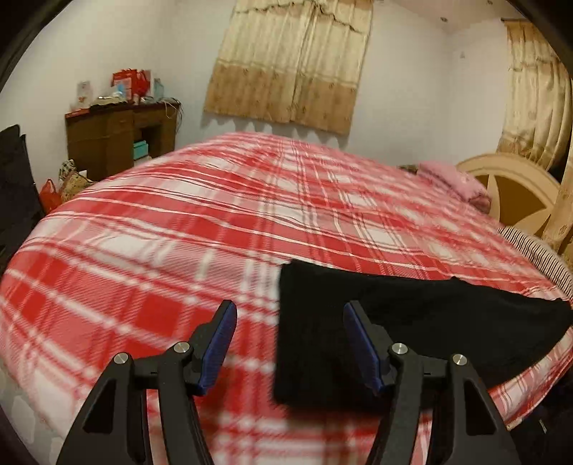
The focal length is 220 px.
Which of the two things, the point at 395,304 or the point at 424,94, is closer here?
the point at 395,304

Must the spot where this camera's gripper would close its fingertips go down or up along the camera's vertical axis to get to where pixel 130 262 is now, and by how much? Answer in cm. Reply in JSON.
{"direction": "up", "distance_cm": 2.3}

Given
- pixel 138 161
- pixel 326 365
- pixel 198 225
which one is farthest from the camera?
pixel 138 161

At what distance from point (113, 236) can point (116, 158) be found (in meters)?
1.602

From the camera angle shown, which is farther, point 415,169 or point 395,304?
point 415,169

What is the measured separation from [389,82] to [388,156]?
0.865m

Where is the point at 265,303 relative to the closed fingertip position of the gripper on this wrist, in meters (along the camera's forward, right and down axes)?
(0.040, -0.018, 0.010)

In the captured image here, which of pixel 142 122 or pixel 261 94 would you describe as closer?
pixel 142 122

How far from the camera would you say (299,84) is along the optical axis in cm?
171.1

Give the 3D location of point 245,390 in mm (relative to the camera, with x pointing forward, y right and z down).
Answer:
(112, -26, 86)

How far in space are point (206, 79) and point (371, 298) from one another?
2.519 meters

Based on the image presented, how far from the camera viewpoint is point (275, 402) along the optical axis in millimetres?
111

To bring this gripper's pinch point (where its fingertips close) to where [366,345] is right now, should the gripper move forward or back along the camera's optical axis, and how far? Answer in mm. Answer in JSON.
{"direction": "back", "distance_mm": 50}

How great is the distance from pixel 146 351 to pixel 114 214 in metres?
0.180

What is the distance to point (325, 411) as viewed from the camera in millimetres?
111

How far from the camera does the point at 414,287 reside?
0.206 meters

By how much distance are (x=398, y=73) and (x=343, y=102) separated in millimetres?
789

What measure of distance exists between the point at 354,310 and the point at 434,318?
0.487ft

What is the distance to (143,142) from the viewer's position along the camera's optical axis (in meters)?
1.506

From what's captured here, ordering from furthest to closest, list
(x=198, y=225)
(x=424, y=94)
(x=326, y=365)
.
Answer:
(x=424, y=94)
(x=198, y=225)
(x=326, y=365)

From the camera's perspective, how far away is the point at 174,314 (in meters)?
0.134

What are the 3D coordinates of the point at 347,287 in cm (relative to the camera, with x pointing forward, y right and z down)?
(18.8, 5.2, 3.5)

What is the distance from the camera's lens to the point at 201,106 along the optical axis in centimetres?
185.6

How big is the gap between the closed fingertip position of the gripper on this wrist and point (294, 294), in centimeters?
4.5

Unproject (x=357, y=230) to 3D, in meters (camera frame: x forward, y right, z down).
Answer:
(0.343, 0.112, -0.027)

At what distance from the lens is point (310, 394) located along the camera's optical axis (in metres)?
0.112

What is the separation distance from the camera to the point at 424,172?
140.5 centimetres
